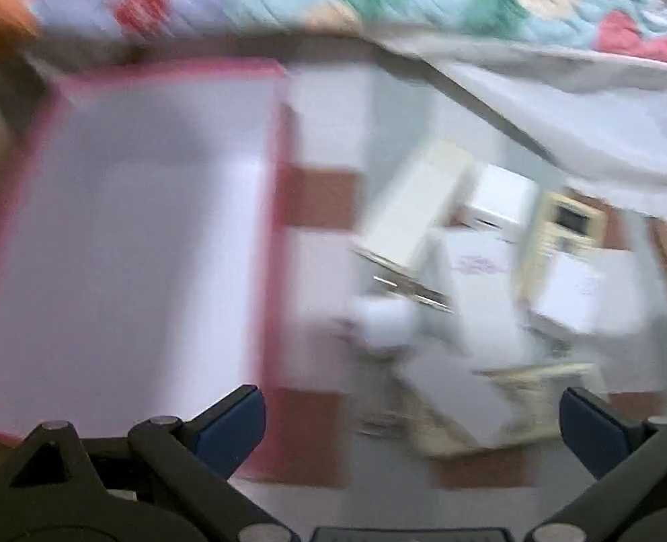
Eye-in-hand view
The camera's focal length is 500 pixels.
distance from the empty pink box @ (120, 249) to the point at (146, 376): 11.8 centimetres
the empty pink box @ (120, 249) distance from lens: 40.3 centimetres
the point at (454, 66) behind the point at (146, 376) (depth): 5.9 centimetres
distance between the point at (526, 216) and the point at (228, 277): 25.5 centimetres
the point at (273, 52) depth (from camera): 43.1 centimetres
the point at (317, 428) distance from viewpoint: 33.1 centimetres
